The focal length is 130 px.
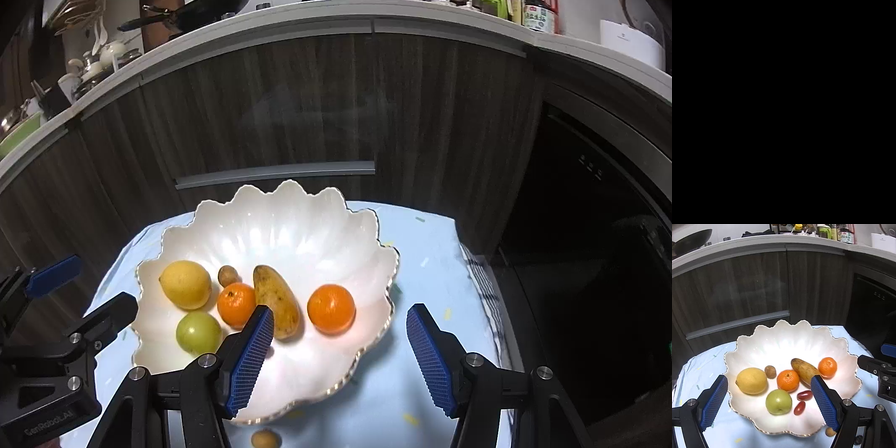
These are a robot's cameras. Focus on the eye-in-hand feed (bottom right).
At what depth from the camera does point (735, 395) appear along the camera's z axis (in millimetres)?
196

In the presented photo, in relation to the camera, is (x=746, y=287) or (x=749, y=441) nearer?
(x=749, y=441)

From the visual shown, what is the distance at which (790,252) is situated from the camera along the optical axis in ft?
1.59

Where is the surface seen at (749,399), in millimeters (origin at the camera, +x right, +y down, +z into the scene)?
(-65, 123, 221)

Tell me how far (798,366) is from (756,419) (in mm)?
129

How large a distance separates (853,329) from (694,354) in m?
0.99

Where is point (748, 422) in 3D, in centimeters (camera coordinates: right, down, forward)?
(-6.3, 16.4, 19.6)

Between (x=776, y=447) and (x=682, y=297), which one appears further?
(x=682, y=297)

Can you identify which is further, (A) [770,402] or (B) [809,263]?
(B) [809,263]

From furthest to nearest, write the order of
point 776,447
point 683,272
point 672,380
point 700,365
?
point 672,380 → point 683,272 → point 700,365 → point 776,447

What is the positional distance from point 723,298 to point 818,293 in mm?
487

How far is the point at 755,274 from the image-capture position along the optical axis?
0.50 meters

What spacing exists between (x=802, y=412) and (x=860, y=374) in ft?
0.58

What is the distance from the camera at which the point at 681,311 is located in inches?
17.94

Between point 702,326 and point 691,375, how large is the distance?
35.2cm

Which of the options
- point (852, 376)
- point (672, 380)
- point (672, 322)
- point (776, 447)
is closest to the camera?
point (776, 447)

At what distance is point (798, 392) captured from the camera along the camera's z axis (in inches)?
9.81

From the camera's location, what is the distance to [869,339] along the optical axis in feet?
2.03

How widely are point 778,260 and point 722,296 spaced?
11.62 inches

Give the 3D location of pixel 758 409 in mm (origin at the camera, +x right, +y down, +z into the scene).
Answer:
(-45, 137, 206)

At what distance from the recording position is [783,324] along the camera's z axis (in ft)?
1.14

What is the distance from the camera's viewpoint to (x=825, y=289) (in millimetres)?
651

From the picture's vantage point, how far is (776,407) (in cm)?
18.9
